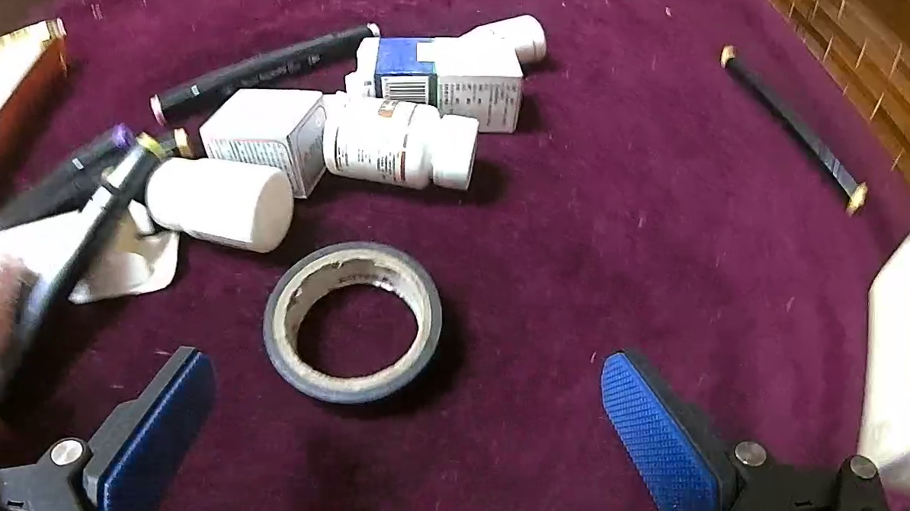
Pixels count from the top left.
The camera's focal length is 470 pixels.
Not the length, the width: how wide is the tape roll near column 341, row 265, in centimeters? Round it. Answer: Roughly 6 cm.
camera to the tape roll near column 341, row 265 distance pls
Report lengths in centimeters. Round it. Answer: Roughly 17 cm.
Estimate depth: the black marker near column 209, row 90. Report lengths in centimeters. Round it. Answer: Roughly 25 cm.
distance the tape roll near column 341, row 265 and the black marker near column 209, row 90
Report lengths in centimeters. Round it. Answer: Roughly 16 cm.
